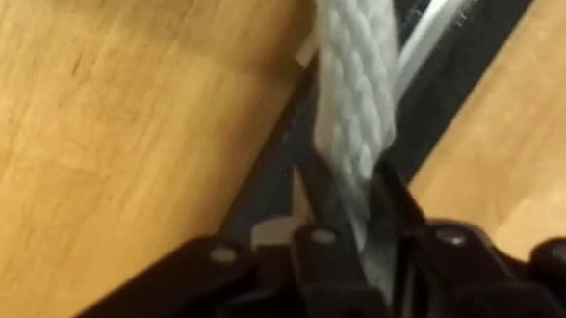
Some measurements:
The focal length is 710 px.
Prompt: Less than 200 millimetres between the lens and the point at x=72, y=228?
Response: no

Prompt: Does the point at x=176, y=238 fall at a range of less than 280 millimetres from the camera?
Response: no

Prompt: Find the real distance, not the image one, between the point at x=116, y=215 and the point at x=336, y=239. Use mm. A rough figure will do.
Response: around 243 millimetres

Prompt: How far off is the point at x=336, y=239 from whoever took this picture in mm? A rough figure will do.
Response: around 129 millimetres

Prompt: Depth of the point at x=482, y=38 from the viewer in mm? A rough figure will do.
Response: around 285 millimetres

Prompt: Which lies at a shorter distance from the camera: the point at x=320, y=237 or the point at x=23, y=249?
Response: the point at x=320, y=237

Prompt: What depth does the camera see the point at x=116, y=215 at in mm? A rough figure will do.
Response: around 352 millimetres

